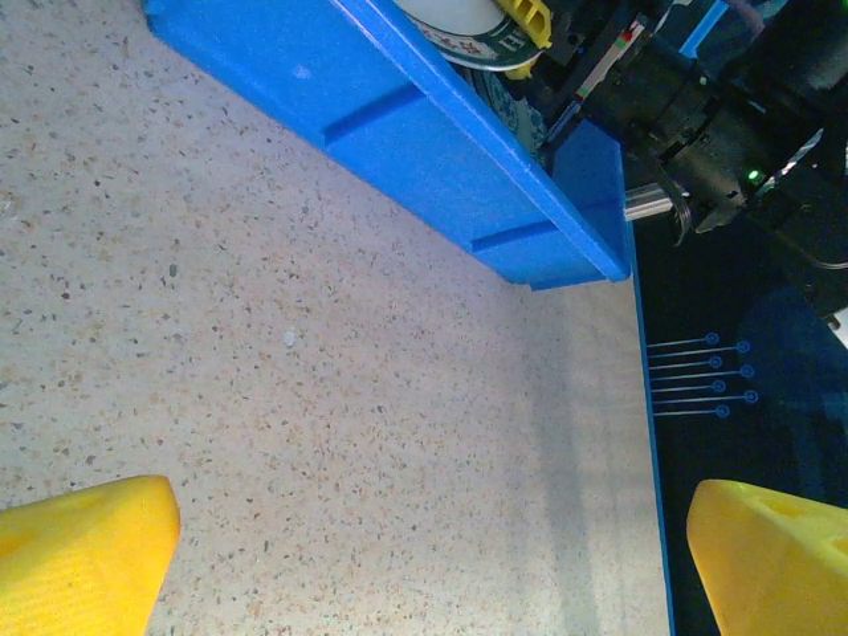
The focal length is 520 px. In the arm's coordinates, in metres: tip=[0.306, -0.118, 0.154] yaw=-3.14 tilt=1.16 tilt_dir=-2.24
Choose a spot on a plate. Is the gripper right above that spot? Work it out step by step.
Plate: at (472, 32)
Where the gripper would land: (90, 497)
Offset right in the image ≈ 0.100 m
Offset up in the image ≈ 0.235 m
Image right, in the arm's axes = (cos(yaw), sin(yaw)) = (cos(-3.14), sin(-3.14)) = (-1.000, -0.002)
Image up, in the arm's axes = (-sin(yaw), cos(yaw)) = (0.002, -1.000)
Move = offset right × image right + offset up × image up = 0.100 × (-1.000, -0.002) + 0.235 × (0.002, -1.000) = (-0.100, -0.235) m
Goal = tip + move = (0.306, -0.118) + (-0.100, -0.235) = (0.206, -0.353) m
Distance to move = √((-0.100)² + (-0.235)²) = 0.255 m
Lined up (within 0.02 m)? 0.255 ≥ 0.02, so no
